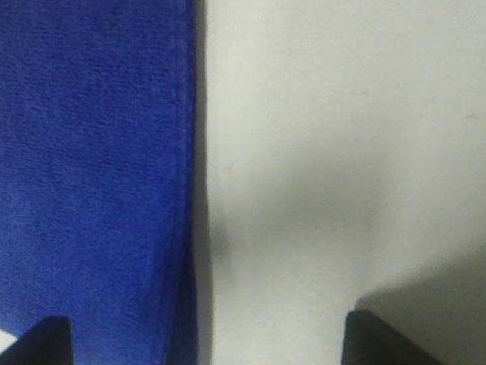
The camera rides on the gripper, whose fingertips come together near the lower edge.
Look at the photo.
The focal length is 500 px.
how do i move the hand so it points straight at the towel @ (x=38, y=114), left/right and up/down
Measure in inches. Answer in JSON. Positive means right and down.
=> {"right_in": -1.9, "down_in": -1.9}
